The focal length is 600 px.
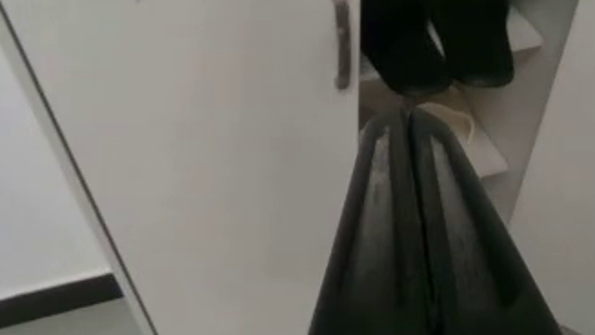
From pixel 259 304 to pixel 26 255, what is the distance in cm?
50.1

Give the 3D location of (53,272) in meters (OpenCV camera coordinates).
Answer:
(-0.439, 0.188, 1.133)

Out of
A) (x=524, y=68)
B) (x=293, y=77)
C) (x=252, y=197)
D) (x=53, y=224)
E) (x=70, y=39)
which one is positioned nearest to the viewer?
(x=70, y=39)

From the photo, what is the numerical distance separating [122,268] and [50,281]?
1.835ft

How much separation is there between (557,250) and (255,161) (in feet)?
1.630

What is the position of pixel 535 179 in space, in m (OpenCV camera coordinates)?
(0.325, 0.016, 0.788)

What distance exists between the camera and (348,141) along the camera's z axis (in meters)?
0.621

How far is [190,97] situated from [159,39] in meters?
0.065

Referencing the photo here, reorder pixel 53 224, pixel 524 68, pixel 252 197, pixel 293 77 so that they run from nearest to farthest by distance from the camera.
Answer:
pixel 293 77, pixel 252 197, pixel 524 68, pixel 53 224

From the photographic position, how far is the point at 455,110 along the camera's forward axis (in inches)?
35.54

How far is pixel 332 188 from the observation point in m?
0.668

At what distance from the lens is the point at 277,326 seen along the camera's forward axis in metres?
0.864

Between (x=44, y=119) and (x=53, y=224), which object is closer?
(x=44, y=119)

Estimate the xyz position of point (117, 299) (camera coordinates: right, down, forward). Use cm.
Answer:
(-35.1, 25.8, 121.8)

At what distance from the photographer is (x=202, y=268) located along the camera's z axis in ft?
2.342

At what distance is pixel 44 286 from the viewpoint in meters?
1.151

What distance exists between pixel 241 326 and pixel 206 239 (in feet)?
0.704

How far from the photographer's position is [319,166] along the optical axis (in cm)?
64.0

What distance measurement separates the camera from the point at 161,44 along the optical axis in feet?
1.590

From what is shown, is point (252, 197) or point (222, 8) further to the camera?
point (252, 197)

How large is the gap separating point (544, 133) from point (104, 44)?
0.532 meters

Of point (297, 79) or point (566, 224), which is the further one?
point (566, 224)

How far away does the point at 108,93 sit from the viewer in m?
0.506
